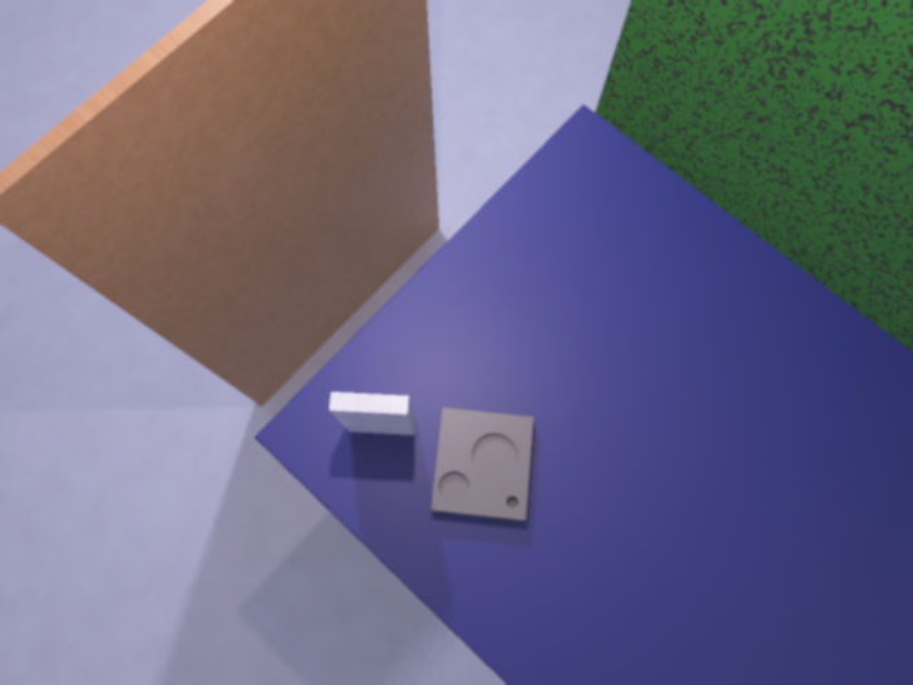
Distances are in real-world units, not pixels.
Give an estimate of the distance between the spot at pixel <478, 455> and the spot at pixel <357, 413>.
about 16.8 cm
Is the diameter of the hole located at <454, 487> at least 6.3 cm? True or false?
false
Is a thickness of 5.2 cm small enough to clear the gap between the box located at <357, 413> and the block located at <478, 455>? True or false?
false
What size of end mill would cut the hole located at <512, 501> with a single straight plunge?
about 1.3 cm
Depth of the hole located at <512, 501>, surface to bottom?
about 1.2 cm
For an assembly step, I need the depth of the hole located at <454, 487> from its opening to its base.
about 0.7 cm
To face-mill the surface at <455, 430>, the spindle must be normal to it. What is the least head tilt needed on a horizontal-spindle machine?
about 90°
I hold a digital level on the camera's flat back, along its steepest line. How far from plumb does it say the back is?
about 74°
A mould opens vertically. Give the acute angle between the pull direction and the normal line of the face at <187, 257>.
about 90°
